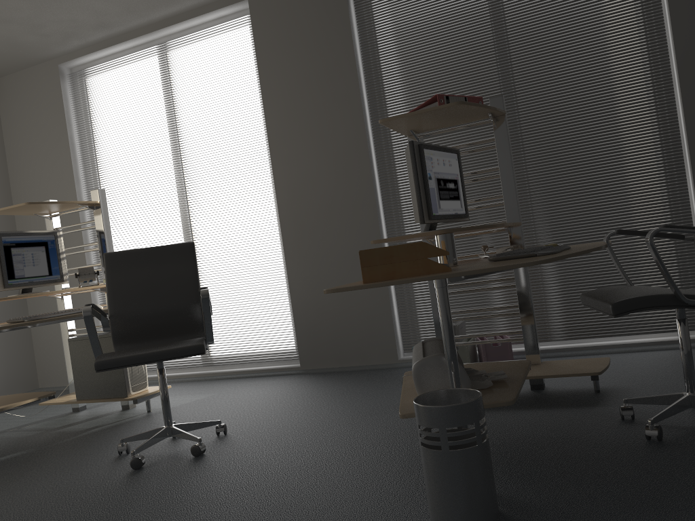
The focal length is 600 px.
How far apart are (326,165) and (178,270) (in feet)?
5.26

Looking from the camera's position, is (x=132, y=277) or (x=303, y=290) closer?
(x=132, y=277)

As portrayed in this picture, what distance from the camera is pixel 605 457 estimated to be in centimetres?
213

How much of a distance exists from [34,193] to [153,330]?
321cm

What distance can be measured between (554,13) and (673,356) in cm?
226

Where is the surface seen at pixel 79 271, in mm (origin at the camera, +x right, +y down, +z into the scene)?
(-1850, 73, 4149)

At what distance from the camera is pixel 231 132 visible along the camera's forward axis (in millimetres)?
4989

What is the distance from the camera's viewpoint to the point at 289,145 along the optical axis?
459 centimetres

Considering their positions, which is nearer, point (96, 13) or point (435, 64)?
point (435, 64)

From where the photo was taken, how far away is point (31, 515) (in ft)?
7.76

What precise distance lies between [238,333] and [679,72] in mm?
3690

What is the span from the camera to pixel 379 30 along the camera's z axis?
4.34 m

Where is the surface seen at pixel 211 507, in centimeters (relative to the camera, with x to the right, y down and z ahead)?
(-50, 90, 219)

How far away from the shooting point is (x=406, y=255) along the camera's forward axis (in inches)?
81.9

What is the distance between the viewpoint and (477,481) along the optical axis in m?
1.73

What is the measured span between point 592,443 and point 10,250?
3510 mm

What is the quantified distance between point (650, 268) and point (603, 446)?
1.91 meters

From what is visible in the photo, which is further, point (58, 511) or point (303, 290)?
point (303, 290)

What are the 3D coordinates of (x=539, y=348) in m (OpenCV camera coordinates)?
(1.01, 0.46, 3.17)

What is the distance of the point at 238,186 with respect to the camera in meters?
4.99

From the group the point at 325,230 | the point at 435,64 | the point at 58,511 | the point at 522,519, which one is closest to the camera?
the point at 522,519

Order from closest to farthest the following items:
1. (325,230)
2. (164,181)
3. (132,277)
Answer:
1. (132,277)
2. (325,230)
3. (164,181)

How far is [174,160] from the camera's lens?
510cm
